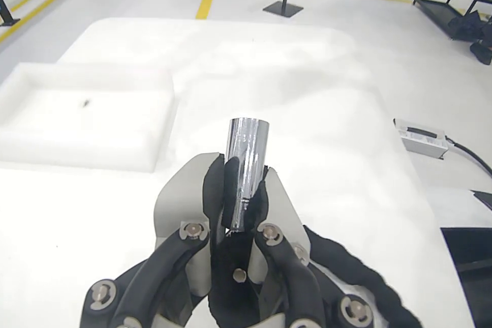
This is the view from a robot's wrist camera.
Q1. Would you say the shallow white foam tray at x=101, y=115 is farther from the viewer than the shiny chrome cylindrical lock, or closer to the viewer?
A1. Farther.

Q2. Which is it in the photo: is the shiny chrome cylindrical lock to the left or to the right of the shallow white foam tray at x=101, y=115?
A2. Right.

Q3. Estimate the width of the shiny chrome cylindrical lock: is it above 41mm? True or false?
A3. False.

